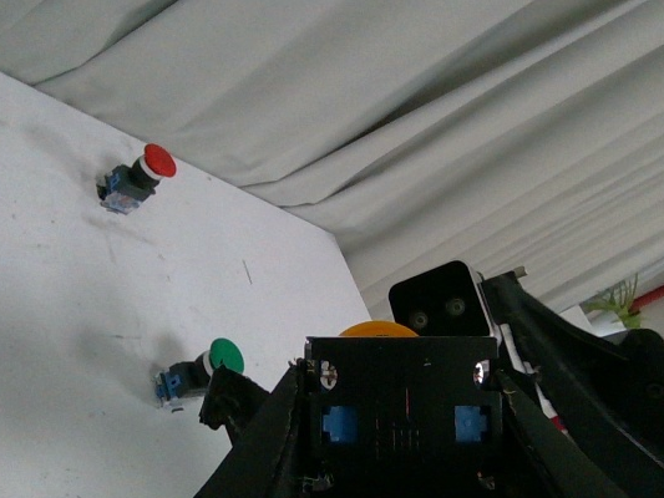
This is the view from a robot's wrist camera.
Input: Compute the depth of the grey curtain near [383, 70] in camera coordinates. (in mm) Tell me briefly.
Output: Approximately 622 millimetres.
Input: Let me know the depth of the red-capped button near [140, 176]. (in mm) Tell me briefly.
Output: Around 485 millimetres.
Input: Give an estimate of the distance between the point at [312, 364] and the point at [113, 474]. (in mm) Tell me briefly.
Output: Close to 338 millimetres.
